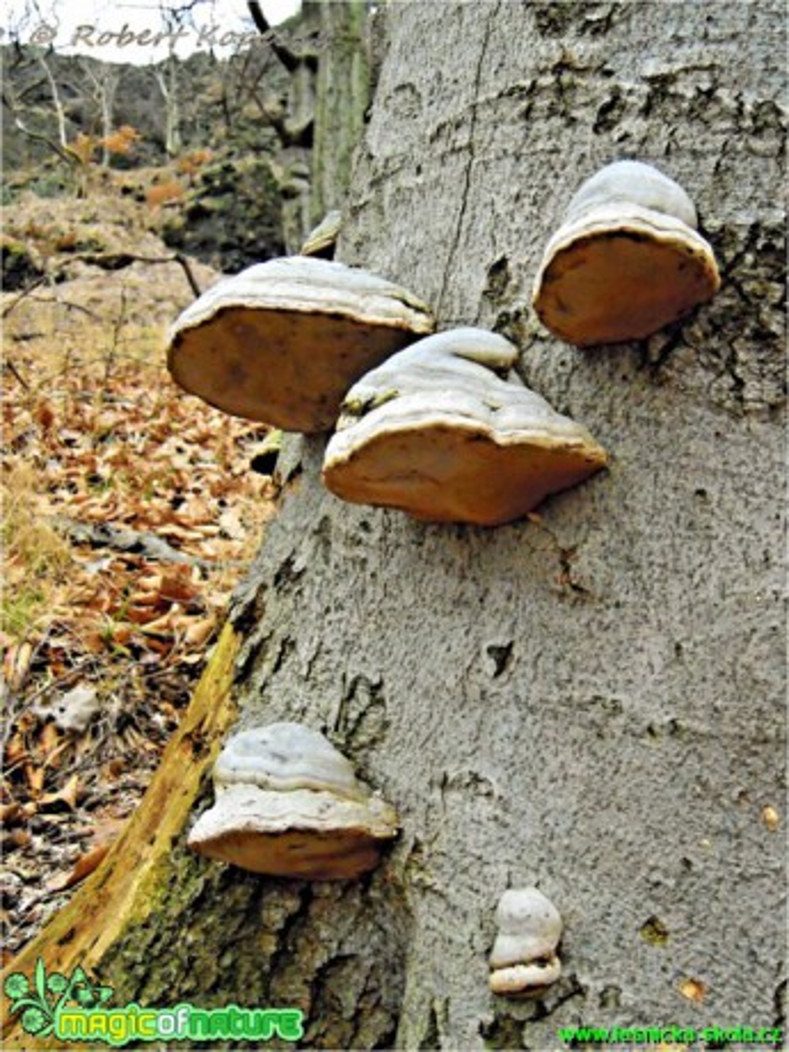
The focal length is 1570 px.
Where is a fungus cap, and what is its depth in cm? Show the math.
Position in the image: (453, 435)
Edges: (337, 428), (602, 449)
Size in the image = sqrt((602 - 337)^2 + (449 - 428)^2) = 266 px
Actual size ≈ 18.0 cm
Distance from the camera = focal length * actual size / size in the image = 1570 * 18.0 / 266 = 106.2 cm
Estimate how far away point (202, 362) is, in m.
1.202
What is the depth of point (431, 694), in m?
1.158
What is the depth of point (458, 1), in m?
1.316
